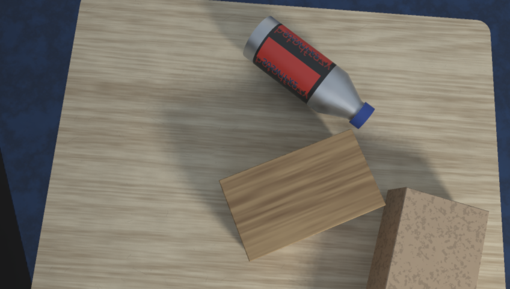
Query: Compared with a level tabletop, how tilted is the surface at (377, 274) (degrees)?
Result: 90
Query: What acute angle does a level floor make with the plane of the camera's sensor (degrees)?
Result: 11
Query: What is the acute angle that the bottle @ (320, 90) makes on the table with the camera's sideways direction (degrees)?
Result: 39
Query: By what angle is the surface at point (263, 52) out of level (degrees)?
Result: 43
